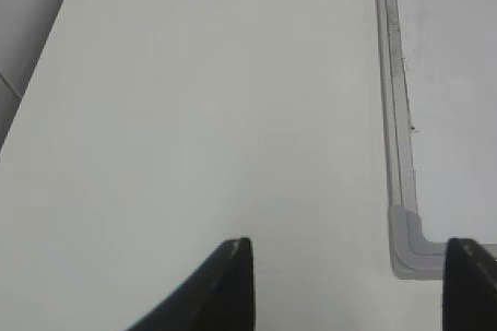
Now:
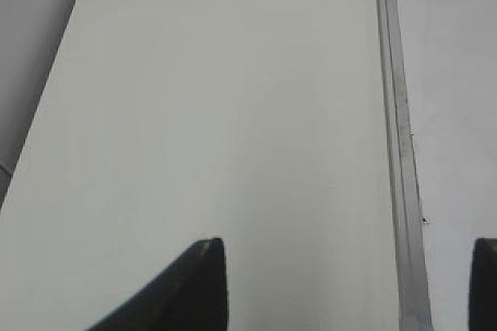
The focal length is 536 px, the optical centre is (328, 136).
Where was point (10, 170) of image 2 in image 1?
[19, 96]
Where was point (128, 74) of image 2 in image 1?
[134, 9]
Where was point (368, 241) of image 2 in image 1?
[360, 147]
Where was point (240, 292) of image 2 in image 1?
[239, 189]
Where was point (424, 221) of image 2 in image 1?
[413, 129]
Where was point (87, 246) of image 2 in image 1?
[95, 151]
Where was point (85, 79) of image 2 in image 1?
[94, 12]
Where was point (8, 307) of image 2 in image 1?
[18, 202]
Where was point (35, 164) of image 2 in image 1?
[45, 84]
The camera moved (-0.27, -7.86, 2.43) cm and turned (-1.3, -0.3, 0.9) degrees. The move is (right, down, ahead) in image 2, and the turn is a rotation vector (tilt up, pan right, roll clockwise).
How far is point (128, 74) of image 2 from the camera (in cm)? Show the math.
Same point in image 1: (134, 9)
Lens distortion: small
With the camera's turn undone = (134, 9) rotated by (1.3, 0.3, -0.9) degrees = (134, -1)
Parallax in y = -1 - 74 = -75 px
Pixels from centre = -1 - 136 = -137 px
Depth = (focal length * move down - pixels from centre * move ahead) / parallax = (536 * (-7.86) - (-137) * 2.43) / (-75) = (-4212.96 - (-332.91)) / (-75) = -3880.05 / (-75) = 51.7 cm
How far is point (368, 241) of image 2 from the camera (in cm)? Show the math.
Same point in image 1: (360, 147)
Lens distortion: small
With the camera's turn undone = (360, 147) rotated by (1.3, 0.3, -0.9) degrees = (363, 134)
Parallax in y = 134 - 241 = -107 px
Pixels from centre = 134 - 136 = -2 px
Depth = (focal length * move down - pixels from centre * move ahead) / parallax = (536 * (-7.86) - (-2) * 2.43) / (-107) = (-4212.96 - (-4.86)) / (-107) = -4208.1 / (-107) = 39.3 cm
